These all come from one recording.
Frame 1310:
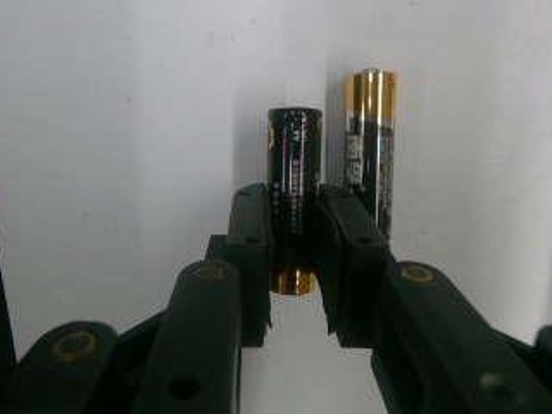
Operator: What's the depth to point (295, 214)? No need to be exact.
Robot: Looks like 9 cm.
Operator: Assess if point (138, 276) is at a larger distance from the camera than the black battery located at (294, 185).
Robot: yes
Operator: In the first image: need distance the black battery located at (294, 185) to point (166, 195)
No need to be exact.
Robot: 5 cm or so.
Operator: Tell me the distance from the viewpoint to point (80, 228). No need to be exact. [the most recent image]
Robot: About 12 cm.
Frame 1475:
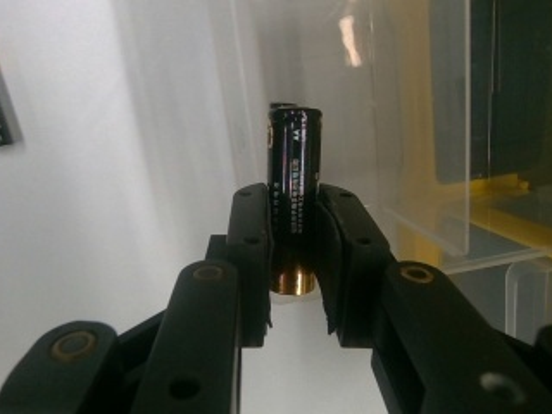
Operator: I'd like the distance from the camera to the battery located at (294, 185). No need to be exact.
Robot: 10 cm.
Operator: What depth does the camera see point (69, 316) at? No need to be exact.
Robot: 22 cm or so.
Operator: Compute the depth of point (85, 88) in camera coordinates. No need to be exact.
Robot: 19 cm from the camera.
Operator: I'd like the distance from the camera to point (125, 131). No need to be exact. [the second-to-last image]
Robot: Point (125, 131) sits about 11 cm away.
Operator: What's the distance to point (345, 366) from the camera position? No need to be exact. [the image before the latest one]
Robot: 13 cm or so.
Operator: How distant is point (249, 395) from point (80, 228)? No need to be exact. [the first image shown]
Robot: Close to 8 cm.
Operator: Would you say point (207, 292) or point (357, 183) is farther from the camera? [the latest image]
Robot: Point (357, 183) is further.
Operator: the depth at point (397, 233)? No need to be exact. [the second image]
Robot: 24 cm, roughly.
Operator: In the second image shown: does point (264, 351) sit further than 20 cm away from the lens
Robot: yes
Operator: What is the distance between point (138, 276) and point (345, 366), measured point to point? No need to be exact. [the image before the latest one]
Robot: It comes to 8 cm.
